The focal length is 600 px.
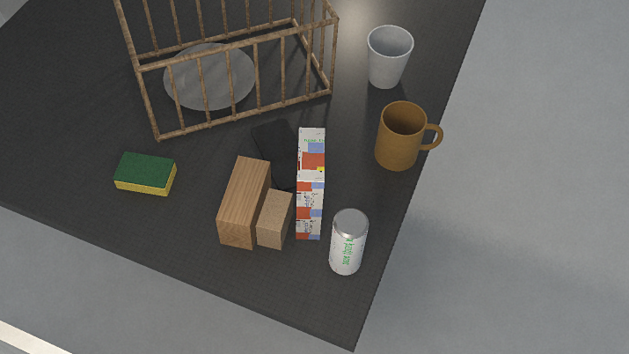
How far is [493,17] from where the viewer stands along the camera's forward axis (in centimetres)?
239.9

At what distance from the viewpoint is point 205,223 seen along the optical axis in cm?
103.7

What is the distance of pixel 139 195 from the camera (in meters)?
1.063

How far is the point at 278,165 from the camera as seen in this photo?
1.100 meters

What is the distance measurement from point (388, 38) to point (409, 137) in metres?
0.271

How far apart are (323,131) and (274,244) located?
0.690ft

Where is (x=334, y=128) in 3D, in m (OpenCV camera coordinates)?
(0.039, -0.094, 1.163)

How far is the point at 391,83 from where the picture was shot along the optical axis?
3.965 ft

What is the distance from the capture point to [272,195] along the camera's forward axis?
99.5cm

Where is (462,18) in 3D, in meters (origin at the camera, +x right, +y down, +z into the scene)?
(0.328, -0.352, 1.350)

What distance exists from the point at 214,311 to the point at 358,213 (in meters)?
0.909

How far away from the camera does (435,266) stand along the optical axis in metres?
1.782

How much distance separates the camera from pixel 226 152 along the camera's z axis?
1.122m

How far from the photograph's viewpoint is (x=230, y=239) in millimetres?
994

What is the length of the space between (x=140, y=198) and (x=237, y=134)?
21.8 cm

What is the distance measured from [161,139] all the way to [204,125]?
3.33 inches

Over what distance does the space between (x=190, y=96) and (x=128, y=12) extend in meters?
0.299

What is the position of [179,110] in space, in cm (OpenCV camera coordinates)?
(-24.5, -12.0, 108.3)
